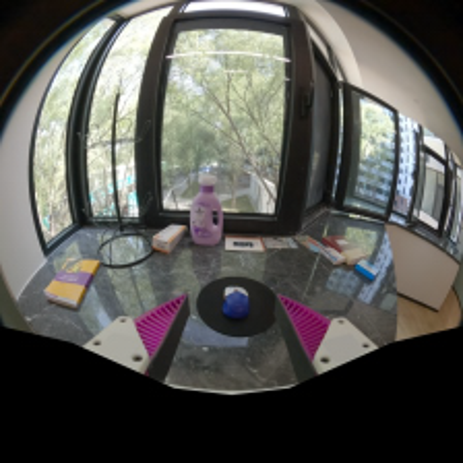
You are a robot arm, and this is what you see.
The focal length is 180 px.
- the pink bottle long side: 26.9 cm
- width across the pink bottle: 10.9 cm
- the pink bottle depth estimate: 65.7 cm
